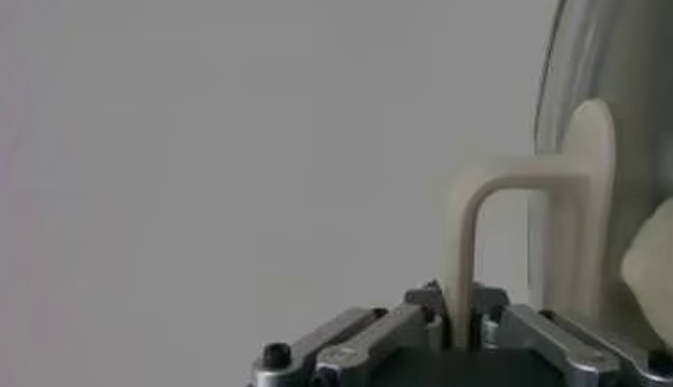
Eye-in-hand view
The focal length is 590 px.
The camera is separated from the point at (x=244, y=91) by 20.2 inches.
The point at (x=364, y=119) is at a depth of 20.7 inches.
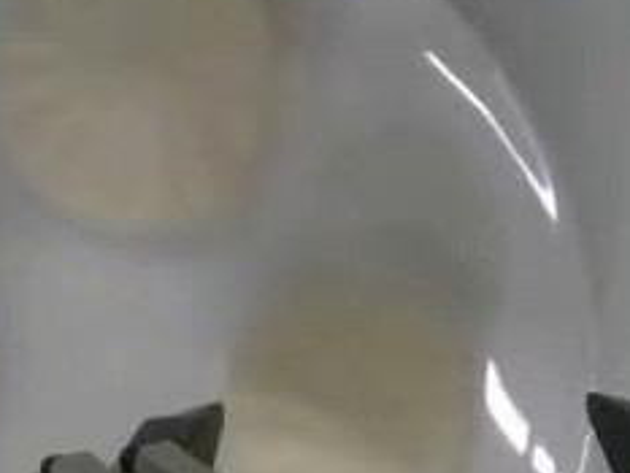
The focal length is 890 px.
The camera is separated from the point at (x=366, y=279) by 11.3 inches.
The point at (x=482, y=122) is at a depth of 11.2 inches.
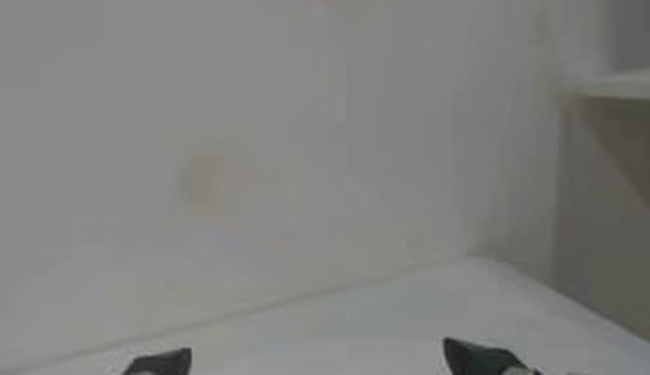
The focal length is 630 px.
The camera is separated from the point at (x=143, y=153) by 22.5 inches.
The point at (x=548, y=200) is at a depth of 27.3 inches.
